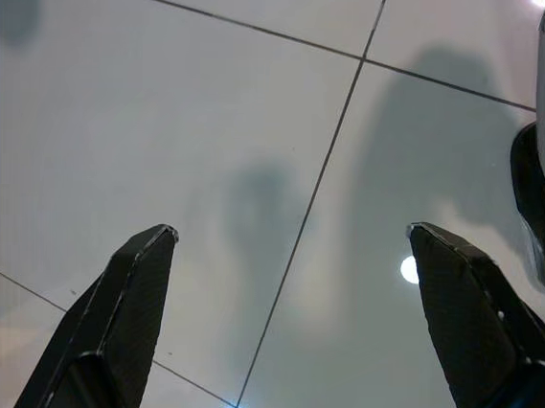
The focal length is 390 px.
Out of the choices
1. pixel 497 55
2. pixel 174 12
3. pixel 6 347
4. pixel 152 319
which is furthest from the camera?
pixel 6 347

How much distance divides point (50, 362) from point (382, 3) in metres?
0.49

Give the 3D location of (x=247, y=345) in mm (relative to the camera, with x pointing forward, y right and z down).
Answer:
(648, -41, 234)

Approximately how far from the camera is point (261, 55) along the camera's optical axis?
20.14 inches

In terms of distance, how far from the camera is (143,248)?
88 millimetres

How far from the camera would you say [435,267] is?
96 mm

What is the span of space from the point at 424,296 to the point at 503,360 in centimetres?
3.4

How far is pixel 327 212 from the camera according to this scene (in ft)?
1.77

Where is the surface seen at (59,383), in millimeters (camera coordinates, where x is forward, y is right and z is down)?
(62, -34, 29)

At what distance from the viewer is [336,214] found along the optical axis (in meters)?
0.54

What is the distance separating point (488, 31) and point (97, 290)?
48.5 centimetres

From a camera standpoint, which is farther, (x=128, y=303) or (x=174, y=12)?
(x=174, y=12)

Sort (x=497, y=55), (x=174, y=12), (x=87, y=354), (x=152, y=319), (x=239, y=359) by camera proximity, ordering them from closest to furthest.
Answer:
(x=87, y=354) < (x=152, y=319) < (x=497, y=55) < (x=174, y=12) < (x=239, y=359)

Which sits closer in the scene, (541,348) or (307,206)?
(541,348)

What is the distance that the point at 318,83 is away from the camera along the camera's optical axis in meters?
0.50

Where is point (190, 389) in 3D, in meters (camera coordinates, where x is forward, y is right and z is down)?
(0.717, -0.151, 0.340)

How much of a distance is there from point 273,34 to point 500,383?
0.49 m

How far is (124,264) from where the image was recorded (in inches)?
3.21

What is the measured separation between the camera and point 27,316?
0.83m

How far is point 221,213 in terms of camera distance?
0.59 meters

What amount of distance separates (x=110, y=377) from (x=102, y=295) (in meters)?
0.01

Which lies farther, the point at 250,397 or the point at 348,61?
the point at 250,397

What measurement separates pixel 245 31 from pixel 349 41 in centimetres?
13.6
